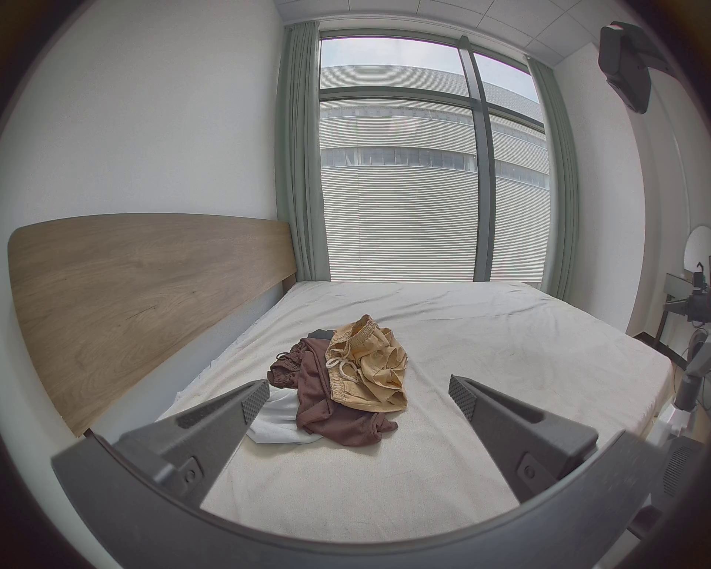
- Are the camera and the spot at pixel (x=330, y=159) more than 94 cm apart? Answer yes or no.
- yes
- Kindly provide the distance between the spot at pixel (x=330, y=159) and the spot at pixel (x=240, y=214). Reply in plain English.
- Straight-line distance, the spot at pixel (x=330, y=159) to the spot at pixel (x=240, y=214): 93.8 cm.
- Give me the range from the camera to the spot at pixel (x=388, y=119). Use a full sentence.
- The estimated depth of the spot at pixel (x=388, y=119) from the camera is 130.6 cm.
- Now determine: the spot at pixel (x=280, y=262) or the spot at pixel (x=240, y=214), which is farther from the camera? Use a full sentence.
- Out of the spot at pixel (x=280, y=262) and the spot at pixel (x=240, y=214), the one further from the camera is the spot at pixel (x=280, y=262).
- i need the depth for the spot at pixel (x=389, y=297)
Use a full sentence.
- The spot at pixel (x=389, y=297) appears at a camera distance of 114.2 cm.
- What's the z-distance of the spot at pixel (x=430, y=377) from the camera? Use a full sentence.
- The estimated depth of the spot at pixel (x=430, y=377) from the camera is 49.2 cm.
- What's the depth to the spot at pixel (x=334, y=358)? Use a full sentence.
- Looking through the camera, the spot at pixel (x=334, y=358) is about 45.7 cm away.
